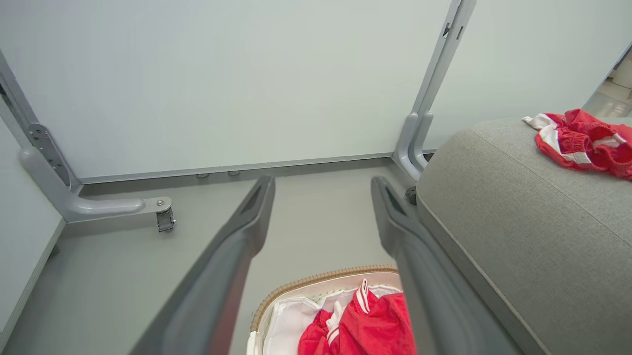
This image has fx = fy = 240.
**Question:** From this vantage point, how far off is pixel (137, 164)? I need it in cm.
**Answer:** 60.4 cm

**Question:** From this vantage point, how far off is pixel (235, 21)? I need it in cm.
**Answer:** 48.4 cm

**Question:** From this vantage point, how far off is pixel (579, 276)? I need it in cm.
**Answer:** 33.3 cm

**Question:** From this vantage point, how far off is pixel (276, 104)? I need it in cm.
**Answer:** 62.4 cm

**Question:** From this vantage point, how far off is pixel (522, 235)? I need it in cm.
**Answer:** 40.5 cm

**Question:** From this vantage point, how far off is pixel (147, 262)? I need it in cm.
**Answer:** 52.5 cm

